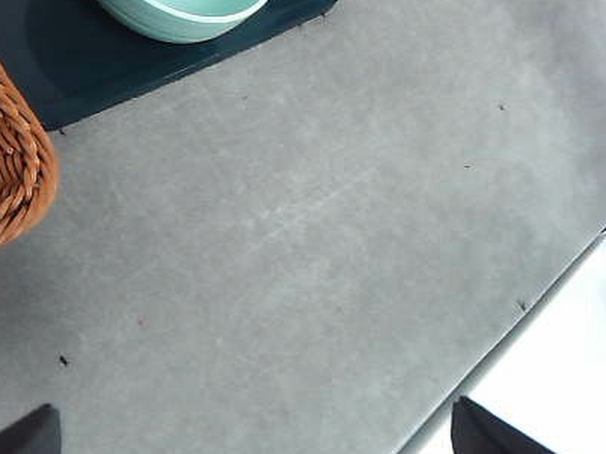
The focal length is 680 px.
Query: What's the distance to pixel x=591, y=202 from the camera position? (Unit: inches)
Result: 22.6 in
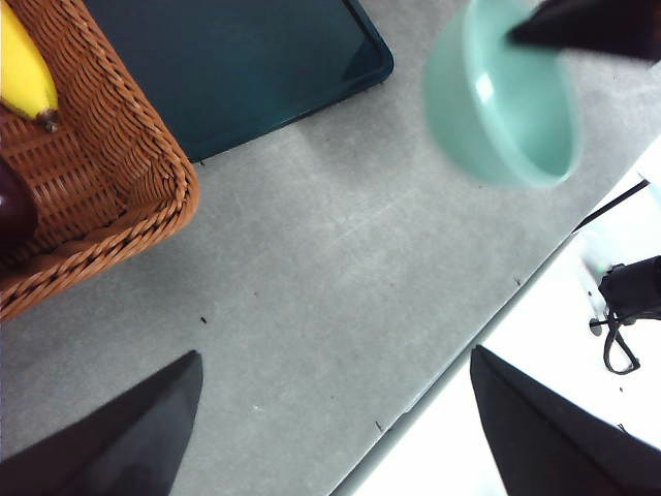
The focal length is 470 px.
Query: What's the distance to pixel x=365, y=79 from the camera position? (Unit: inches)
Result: 18.3 in
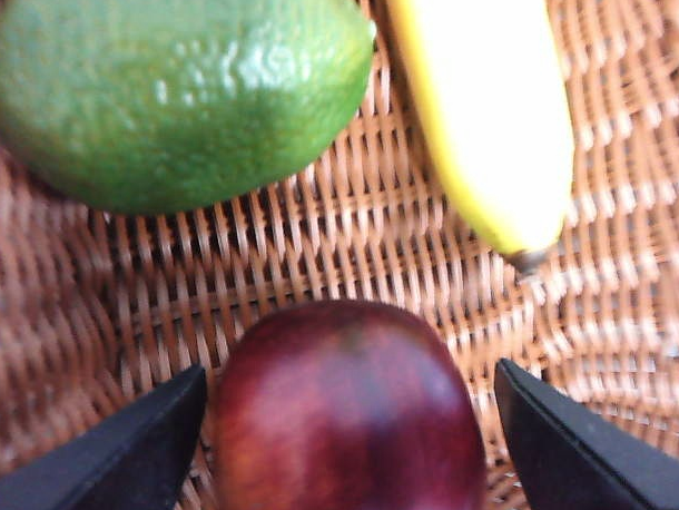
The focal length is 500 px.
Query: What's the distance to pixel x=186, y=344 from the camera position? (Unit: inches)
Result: 5.7 in
